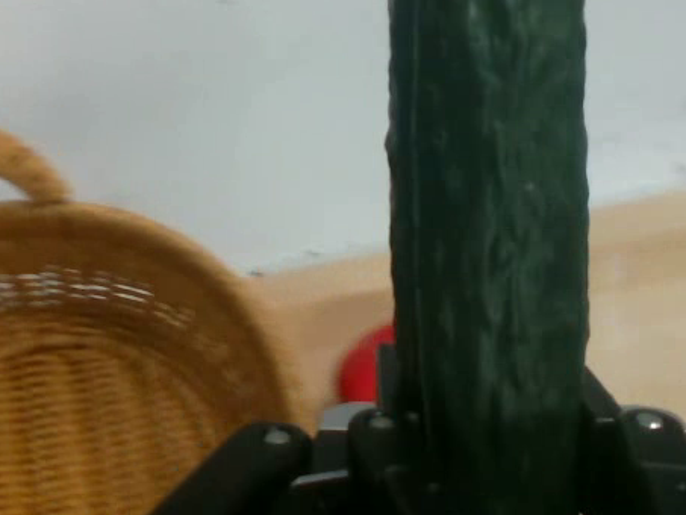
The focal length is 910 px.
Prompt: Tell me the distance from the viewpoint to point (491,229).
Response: From where the picture was taken, point (491,229) is about 0.134 m away.

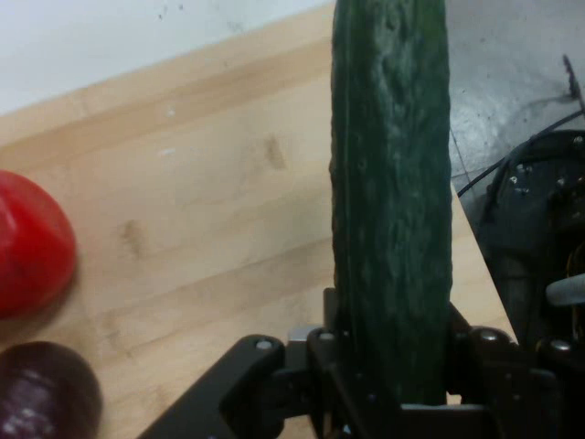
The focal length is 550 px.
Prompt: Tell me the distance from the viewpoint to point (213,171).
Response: From where the picture was taken, point (213,171) is about 0.330 m away.

